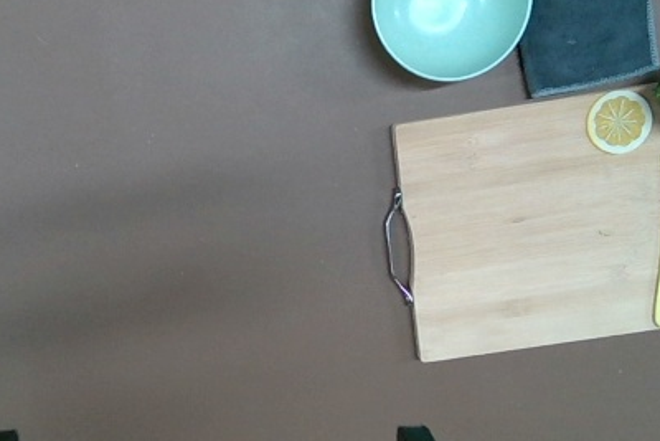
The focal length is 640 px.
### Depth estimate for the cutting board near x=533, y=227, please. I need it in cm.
60.2 cm

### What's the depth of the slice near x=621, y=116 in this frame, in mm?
579 mm

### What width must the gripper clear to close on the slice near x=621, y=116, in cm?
5.9 cm

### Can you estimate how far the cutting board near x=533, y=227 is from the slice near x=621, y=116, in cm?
12.6 cm

